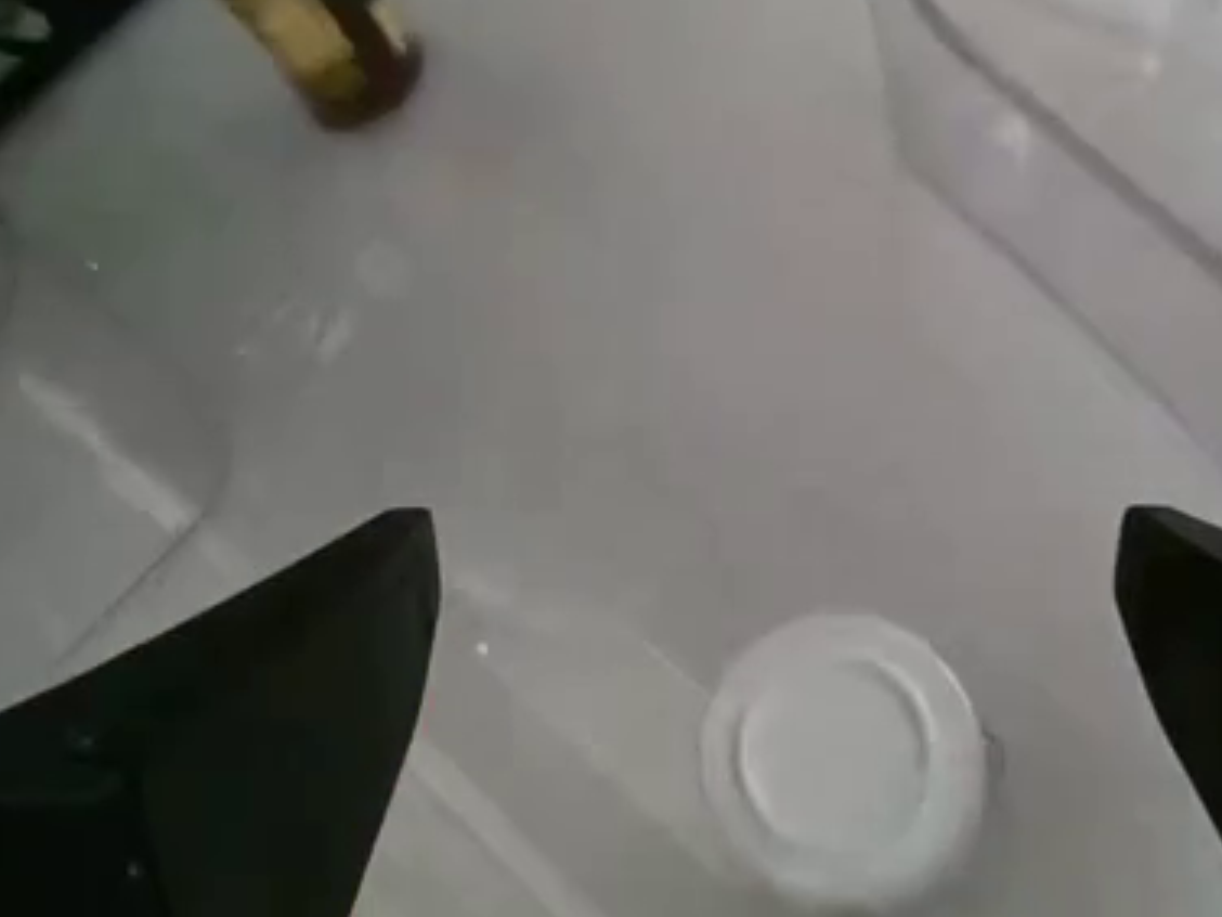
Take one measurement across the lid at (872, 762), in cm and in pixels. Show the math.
Physical size: about 4.2 cm
Opposite edges: (703, 762), (983, 762)
Size in the image = 983 - 703 = 280 px
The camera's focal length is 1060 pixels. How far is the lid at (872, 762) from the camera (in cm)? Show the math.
Depth = focal length * physical size / size in the image = 1060 * 4.2 / 280 = 15.9 cm
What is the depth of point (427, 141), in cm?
37.3
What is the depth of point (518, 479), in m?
0.311
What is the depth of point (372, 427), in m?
0.329
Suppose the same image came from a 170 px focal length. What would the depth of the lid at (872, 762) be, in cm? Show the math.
Depth = focal length * physical size / size in the image = 170 * 4.2 / 280 = 2.5 cm
